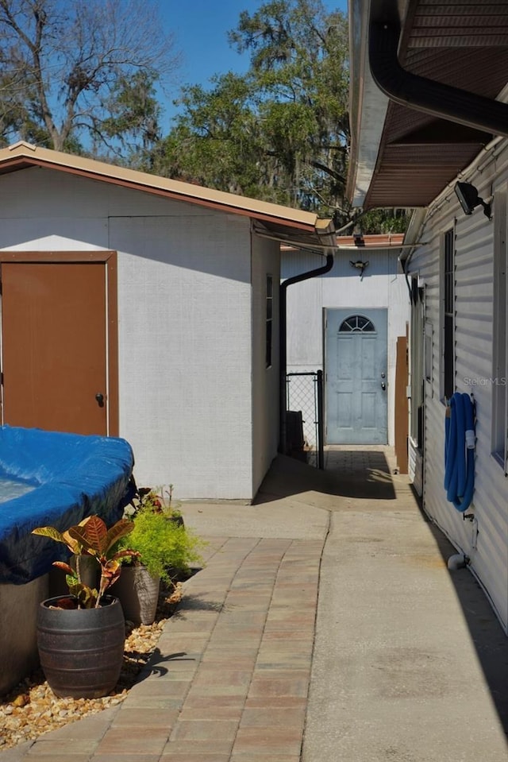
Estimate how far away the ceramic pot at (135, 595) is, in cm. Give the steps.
Endpoints: (135, 566), (136, 625)
Actual size ≈ 35.4 cm
Apparent size = √((136 - 135)² + (625 - 566)²) = 59 px
Focal length ≈ 950 px
Distance = focal length · actual size / apparent size = 950 · 35.4 / 59 = 570.0 cm
